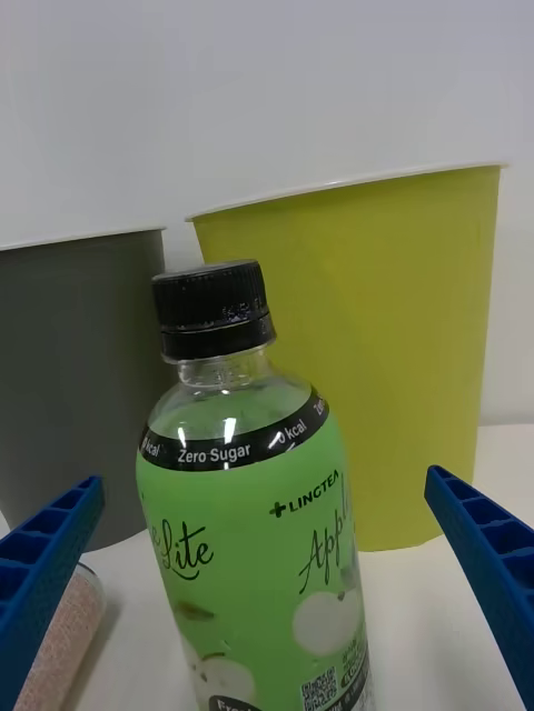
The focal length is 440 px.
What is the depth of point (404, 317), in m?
0.230
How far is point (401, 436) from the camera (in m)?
0.257
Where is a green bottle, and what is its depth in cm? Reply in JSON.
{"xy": [245, 497], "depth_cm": 10.3}
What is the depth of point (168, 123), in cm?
38.4
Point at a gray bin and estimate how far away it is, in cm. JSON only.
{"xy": [80, 361], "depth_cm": 28.7}
